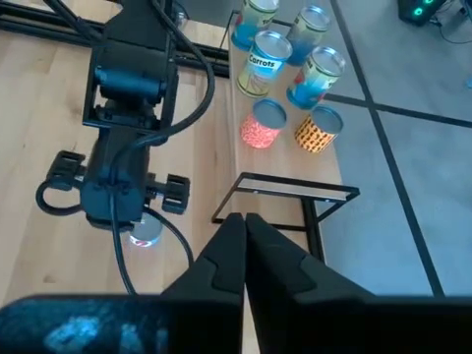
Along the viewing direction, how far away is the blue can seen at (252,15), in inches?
around 24.0in

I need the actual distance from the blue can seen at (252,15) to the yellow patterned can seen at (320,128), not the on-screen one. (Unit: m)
around 0.262m

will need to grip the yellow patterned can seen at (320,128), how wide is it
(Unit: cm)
around 5.7cm

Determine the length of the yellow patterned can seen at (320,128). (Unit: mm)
around 83mm

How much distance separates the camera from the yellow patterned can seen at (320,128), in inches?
around 21.0in

